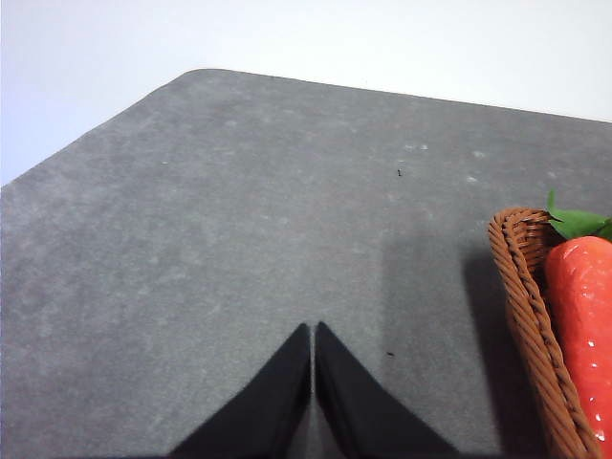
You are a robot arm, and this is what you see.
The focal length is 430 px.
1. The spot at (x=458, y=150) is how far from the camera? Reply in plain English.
Roughly 542mm.
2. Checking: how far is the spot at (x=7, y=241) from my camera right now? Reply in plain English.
The camera is 324mm from the spot at (x=7, y=241).
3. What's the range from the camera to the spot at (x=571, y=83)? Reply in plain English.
Around 667mm.
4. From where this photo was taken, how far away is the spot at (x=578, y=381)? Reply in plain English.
Depth: 226mm.
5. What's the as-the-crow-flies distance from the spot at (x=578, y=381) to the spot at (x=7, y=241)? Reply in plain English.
The distance is about 385mm.
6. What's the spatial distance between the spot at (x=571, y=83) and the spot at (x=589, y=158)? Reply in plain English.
It comes to 176mm.
